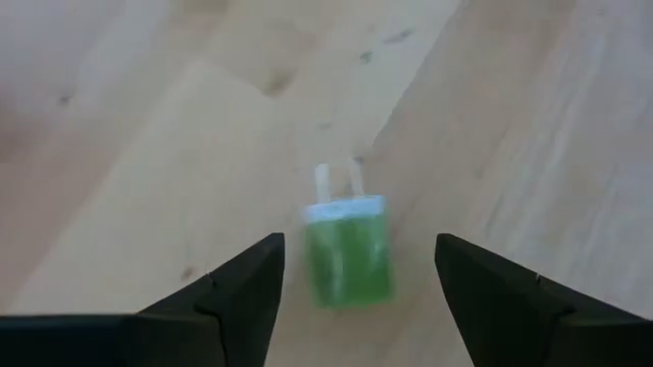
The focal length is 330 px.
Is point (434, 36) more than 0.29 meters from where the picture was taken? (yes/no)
No
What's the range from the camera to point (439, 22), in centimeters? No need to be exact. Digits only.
15
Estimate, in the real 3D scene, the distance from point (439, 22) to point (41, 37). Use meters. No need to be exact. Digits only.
0.19
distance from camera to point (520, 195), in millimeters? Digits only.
136
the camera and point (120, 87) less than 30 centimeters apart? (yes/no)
Yes
